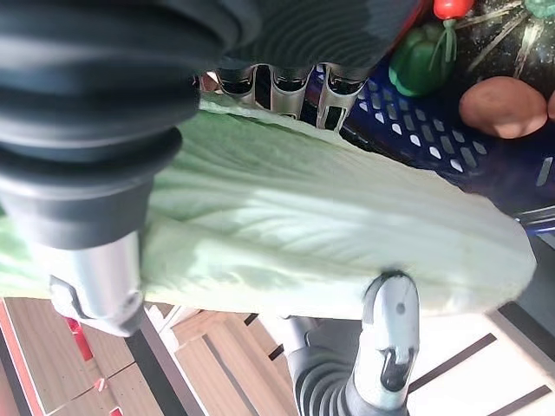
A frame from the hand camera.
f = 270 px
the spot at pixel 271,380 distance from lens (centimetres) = 49.2
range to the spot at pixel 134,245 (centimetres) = 7.2
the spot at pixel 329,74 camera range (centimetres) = 11.5
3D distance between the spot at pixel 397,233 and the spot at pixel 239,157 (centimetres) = 7.1
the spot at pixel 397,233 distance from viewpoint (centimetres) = 11.3
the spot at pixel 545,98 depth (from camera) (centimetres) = 32.5
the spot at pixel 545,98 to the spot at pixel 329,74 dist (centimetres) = 38.4
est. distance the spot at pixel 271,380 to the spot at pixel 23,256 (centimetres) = 50.0
